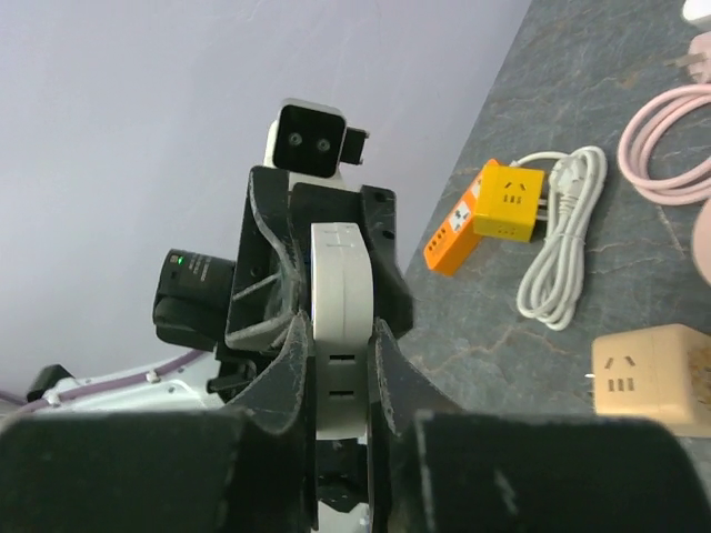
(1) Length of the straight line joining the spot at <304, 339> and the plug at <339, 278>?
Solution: Around 20 millimeters.
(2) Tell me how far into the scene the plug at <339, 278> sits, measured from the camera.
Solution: Around 123 millimeters.
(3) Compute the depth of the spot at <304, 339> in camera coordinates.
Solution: Around 121 millimeters.
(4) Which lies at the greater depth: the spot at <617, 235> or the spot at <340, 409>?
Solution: The spot at <617, 235>.
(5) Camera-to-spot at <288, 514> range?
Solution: Around 66 millimeters.
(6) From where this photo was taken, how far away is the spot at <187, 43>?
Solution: Around 604 millimeters.
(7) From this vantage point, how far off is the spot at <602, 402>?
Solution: Around 273 millimeters.
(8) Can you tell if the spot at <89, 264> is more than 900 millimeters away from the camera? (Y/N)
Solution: N.
